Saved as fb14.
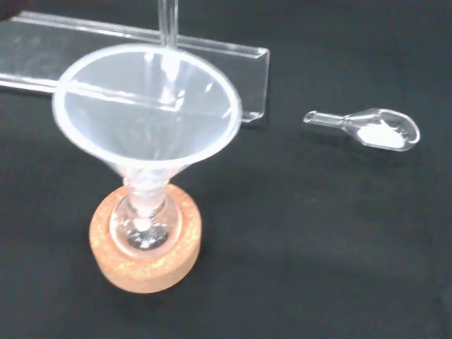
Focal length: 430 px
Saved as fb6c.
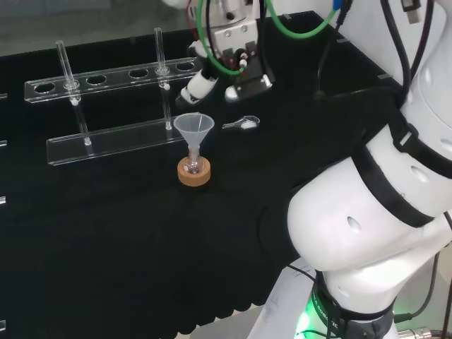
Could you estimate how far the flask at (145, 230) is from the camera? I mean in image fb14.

The picture puts the flask at (145, 230) at a depth of 30.2 centimetres.

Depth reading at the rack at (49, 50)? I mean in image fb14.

The distance between the camera and the rack at (49, 50) comes out to 44.7 centimetres.

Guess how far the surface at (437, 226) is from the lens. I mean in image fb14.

The surface at (437, 226) appears at a camera distance of 36.8 centimetres.

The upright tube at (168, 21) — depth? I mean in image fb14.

The camera sees the upright tube at (168, 21) at a depth of 38.0 centimetres.

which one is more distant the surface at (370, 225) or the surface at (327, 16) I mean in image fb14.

In terms of distance to the camera, between the surface at (370, 225) and the surface at (327, 16) the larger belongs to the surface at (327, 16).

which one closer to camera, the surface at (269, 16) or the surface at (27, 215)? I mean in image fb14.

Between the surface at (269, 16) and the surface at (27, 215), the lens is nearest to the surface at (27, 215).

